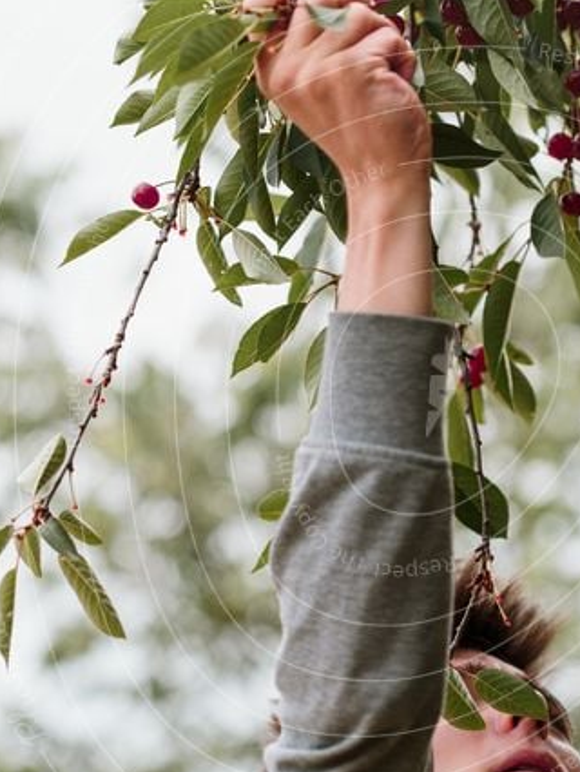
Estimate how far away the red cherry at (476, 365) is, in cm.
239.1
